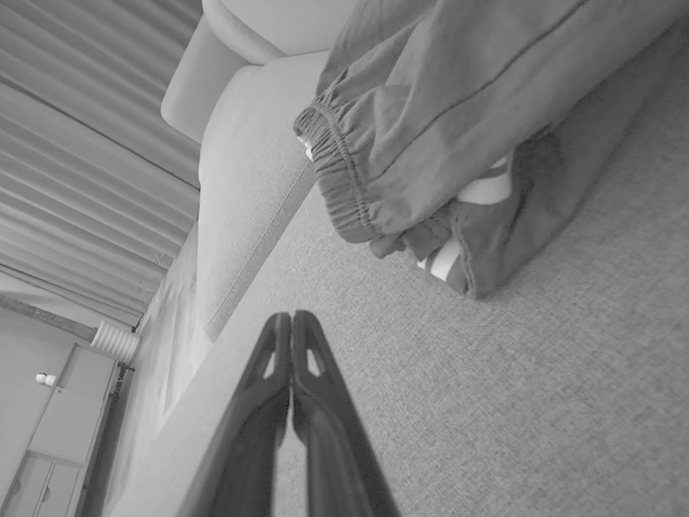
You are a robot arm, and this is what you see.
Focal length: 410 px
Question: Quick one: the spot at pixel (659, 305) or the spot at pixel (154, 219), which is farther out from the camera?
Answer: The spot at pixel (154, 219) is further away.

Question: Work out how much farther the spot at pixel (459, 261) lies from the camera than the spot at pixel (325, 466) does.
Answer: by 11.9 cm

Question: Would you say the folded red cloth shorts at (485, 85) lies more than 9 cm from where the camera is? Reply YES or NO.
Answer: YES

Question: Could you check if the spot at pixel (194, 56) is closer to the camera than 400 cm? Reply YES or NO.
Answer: YES

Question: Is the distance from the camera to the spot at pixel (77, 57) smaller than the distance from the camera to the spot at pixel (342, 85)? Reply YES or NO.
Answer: NO

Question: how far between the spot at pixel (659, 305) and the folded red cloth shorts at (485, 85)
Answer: About 8.8 cm.

